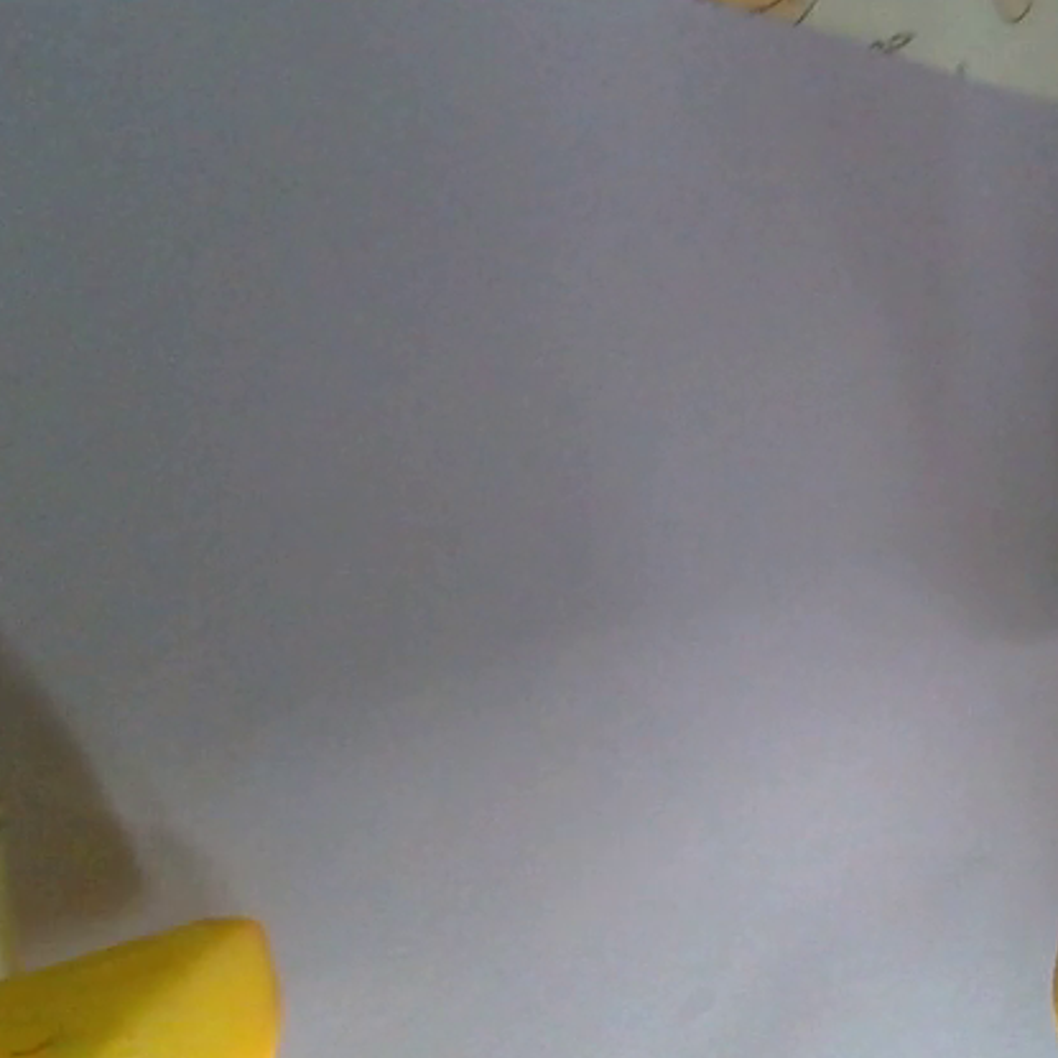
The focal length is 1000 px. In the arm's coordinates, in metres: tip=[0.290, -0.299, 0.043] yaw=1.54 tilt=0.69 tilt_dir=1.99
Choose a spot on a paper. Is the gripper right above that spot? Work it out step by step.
Paper: pixel (577, 452)
Spot straight below the gripper: (525, 864)
Offset right in the picture ≈ 0.008 m
Offset up in the picture ≈ 0.047 m
Picture right, in the arm's axes = (cos(yaw), sin(yaw)) = (cos(1.54), sin(1.54)) = (0.031, 1.000)
Picture up, in the arm's axes = (-sin(yaw), cos(yaw)) = (-1.000, 0.031)
Move = offset right · picture right + offset up · picture up = 0.008 · (0.031, 1.000) + 0.047 · (-1.000, 0.031) = (-0.047, 0.009) m
New position = tip + move = (0.290, -0.299) + (-0.047, 0.009) = (0.243, -0.290) m
Distance to move = √((-0.047)² + 0.009²) = 0.048 m
Lined up (within 0.02 m)? 0.048 ≥ 0.02, so no
